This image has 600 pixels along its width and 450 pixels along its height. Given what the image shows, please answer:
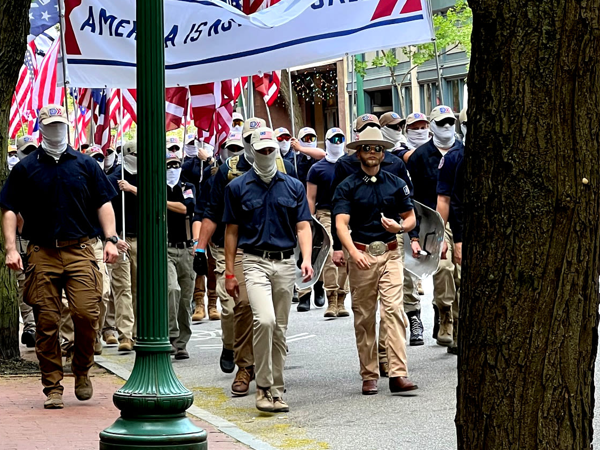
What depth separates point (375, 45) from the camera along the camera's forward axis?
11951 millimetres

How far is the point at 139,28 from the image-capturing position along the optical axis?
7.29m

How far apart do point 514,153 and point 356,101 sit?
3590 cm

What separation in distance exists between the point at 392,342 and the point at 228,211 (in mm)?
1621

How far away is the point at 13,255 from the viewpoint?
899 cm

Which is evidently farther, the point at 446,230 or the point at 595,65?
the point at 446,230

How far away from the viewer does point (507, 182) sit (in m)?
3.45

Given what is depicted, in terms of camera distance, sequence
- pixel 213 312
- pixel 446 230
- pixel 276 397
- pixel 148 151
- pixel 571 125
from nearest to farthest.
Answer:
1. pixel 571 125
2. pixel 148 151
3. pixel 276 397
4. pixel 446 230
5. pixel 213 312

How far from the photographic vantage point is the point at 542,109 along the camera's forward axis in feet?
11.2

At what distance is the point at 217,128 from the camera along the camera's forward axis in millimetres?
16651

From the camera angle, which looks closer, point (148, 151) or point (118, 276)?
point (148, 151)

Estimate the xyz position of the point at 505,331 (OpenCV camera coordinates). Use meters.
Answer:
(0.58, 0.30, 3.51)

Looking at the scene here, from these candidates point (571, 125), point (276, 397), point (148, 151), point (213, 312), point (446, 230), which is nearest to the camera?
point (571, 125)

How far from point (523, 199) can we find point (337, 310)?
37.4ft

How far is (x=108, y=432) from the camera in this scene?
286 inches

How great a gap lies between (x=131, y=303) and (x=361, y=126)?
3076 mm

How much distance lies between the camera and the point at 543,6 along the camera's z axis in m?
3.42

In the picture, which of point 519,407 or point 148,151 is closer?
point 519,407

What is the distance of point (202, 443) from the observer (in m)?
7.31

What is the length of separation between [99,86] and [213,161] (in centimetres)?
365

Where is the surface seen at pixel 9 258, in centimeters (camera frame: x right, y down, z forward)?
(-211, 24, 899)

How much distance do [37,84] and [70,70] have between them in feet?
30.5

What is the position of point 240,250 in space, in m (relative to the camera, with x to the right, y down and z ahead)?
(-0.48, 0.21, 9.96)
